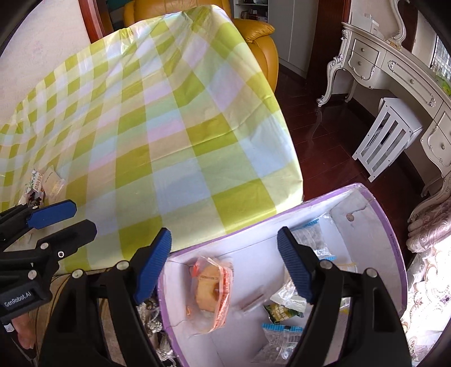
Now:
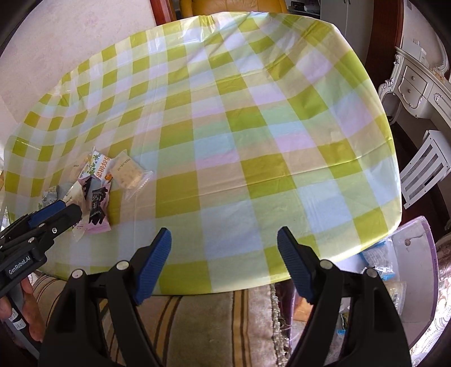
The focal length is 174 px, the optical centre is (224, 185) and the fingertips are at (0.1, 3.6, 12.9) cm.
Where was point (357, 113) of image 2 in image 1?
[229, 82]
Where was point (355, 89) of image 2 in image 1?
[226, 59]
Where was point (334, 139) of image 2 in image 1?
[208, 117]
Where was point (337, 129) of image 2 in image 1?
[212, 106]
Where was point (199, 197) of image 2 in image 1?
[86, 193]
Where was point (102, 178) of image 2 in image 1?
[39, 190]
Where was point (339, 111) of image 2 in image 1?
[214, 87]
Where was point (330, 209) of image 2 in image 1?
[183, 188]
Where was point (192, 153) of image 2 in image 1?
[89, 159]
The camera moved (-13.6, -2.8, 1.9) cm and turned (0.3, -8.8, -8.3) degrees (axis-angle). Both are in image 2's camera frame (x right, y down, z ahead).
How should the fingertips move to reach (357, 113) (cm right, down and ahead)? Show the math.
In image 1: (229, 82)
Lens distortion: too large to triangulate
Depth by eye ≈ 18.3 cm
Right of the camera ≈ 19.5 cm
Down from the camera ≈ -10.7 cm
From the fingertips = (right, down, depth) - fingertips = (19.5, -10.7, 18.3) - (0.1, 3.6, 12.9) = (19.4, -14.3, 5.4) cm
Would the fingertips close on that exact spot? no
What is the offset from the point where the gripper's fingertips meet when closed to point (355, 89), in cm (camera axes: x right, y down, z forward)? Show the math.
In image 1: (226, 59)
Lens distortion: too large to triangulate
Depth by eye ≈ 17.4 cm
Right of the camera ≈ 19.4 cm
Down from the camera ≈ -14.4 cm
From the fingertips = (right, down, depth) - fingertips = (19.4, -14.4, 17.4) - (0.1, 3.6, 12.9) = (19.3, -18.0, 4.5) cm
Would the fingertips close on that exact spot? no
